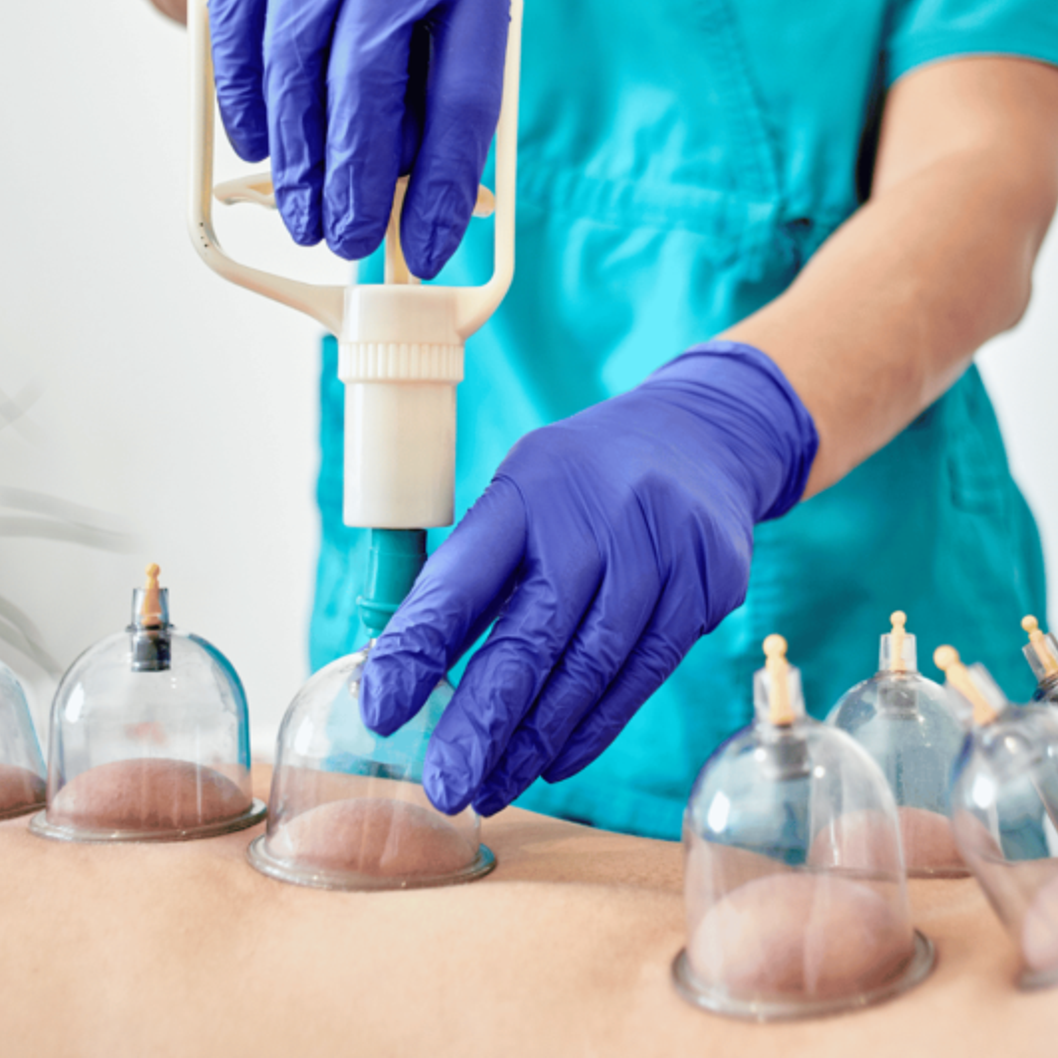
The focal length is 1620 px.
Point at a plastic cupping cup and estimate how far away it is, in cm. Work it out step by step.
Position in the image: (794, 870)
Edge pixels: (774, 637), (808, 1015)
Apparent span = √((808 - 774)² + (1015 - 637)²) = 380 px
Real span ≈ 8.2 cm
Depth = focal length × real span / apparent span = 1620 × 8.2 / 380 = 35.0 cm
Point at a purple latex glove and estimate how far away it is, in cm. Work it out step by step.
Position in the image: (589, 571)
Edge pixels: (426, 792), (776, 368)
Apparent span = √((776 - 426)² + (792 - 368)²) = 550 px
Real span ≈ 16.2 cm
Depth = focal length × real span / apparent span = 1620 × 16.2 / 550 = 47.7 cm
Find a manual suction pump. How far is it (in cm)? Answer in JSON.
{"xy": [376, 331], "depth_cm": 44.7}
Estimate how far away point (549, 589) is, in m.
0.47
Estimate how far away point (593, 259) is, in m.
0.66
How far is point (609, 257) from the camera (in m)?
0.66
